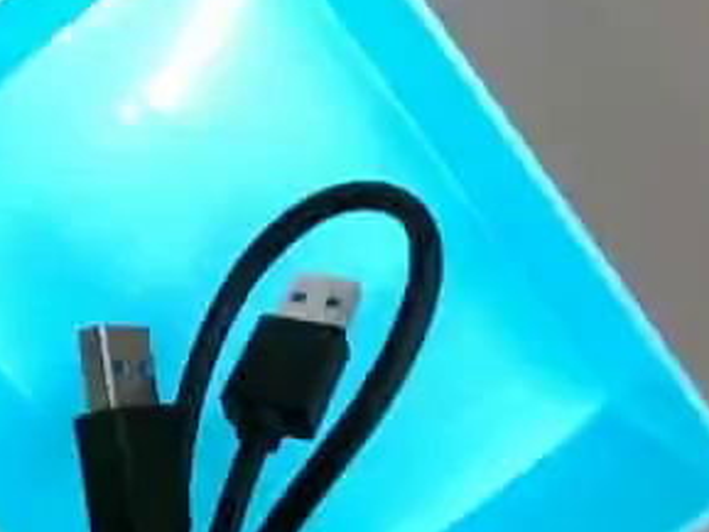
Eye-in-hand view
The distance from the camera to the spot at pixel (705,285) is 466 mm.
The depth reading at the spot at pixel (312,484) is 155 mm.
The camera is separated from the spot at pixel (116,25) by 400 mm.
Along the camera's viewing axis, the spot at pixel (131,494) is 148 mm out.
